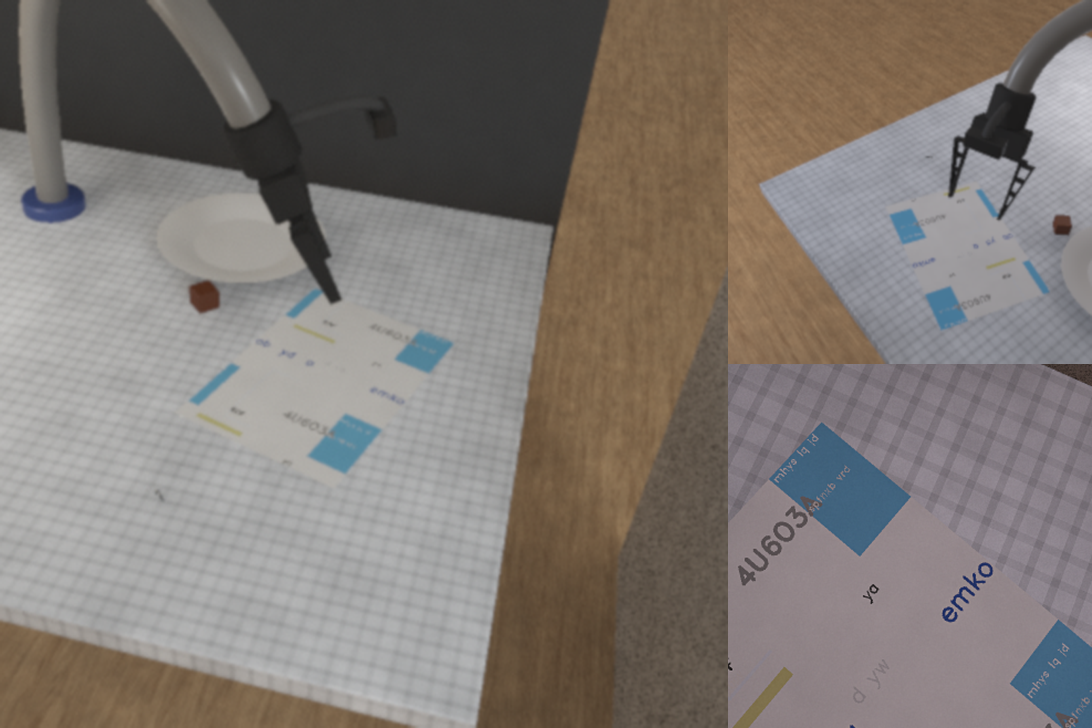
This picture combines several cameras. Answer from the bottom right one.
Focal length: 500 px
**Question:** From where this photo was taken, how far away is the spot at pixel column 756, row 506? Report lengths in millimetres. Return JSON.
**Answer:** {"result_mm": 293}

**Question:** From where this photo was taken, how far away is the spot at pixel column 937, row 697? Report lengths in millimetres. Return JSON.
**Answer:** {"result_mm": 294}

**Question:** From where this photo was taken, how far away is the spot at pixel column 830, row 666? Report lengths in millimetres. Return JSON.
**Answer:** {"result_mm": 287}

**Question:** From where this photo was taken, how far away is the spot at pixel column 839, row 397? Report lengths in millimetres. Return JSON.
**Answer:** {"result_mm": 311}

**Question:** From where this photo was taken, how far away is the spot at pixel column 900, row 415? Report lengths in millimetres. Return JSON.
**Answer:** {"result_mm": 315}

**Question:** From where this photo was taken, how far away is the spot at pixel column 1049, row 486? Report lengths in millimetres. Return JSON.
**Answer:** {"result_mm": 323}

